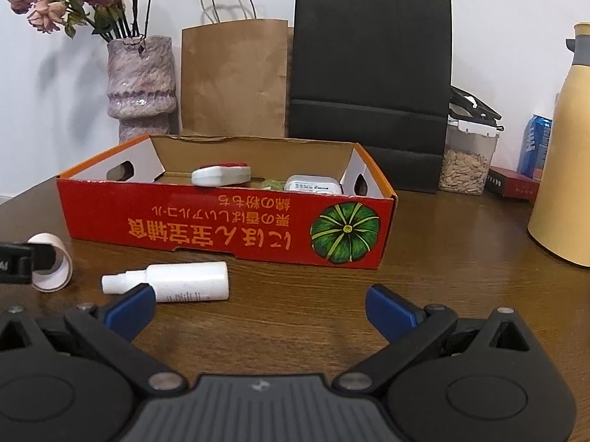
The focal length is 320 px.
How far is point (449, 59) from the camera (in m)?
0.400
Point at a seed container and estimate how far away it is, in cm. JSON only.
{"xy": [467, 158], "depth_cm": 46.1}
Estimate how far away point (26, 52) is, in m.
0.632
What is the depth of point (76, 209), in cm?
29.6
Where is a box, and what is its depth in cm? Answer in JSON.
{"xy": [225, 227], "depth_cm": 28.0}
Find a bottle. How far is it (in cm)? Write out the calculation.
Position in the image: (169, 283)
Opposite edges: (164, 264), (166, 303)
Size in the image = √((166 − 164)² + (303 − 264)²) = 39 px
Physical size ≈ 2.9 cm
Distance = focal length × physical size / size in the image = 320 × 2.9 / 39 = 23.8 cm
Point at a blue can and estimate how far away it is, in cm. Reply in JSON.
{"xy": [534, 145], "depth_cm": 47.4}
